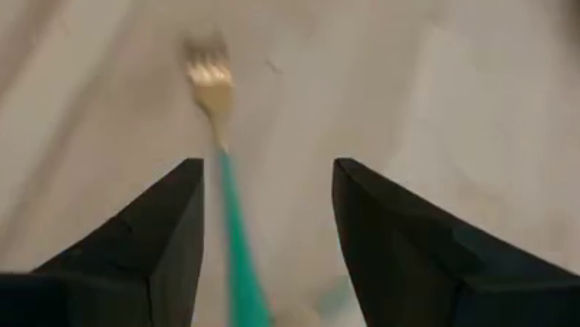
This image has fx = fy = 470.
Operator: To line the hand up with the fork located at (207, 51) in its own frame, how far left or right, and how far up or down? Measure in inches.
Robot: Left: 0.8 in; down: 0.9 in.
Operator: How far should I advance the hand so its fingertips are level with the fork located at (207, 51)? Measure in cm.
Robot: About 20.1 cm.
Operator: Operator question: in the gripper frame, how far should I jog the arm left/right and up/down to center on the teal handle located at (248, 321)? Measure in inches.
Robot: Right: 0.1 in; down: 5.9 in.
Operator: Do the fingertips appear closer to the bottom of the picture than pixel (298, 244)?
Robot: No.
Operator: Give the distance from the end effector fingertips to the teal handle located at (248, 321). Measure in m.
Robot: About 0.180 m.
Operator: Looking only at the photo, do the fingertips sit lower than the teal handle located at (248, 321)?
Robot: No.
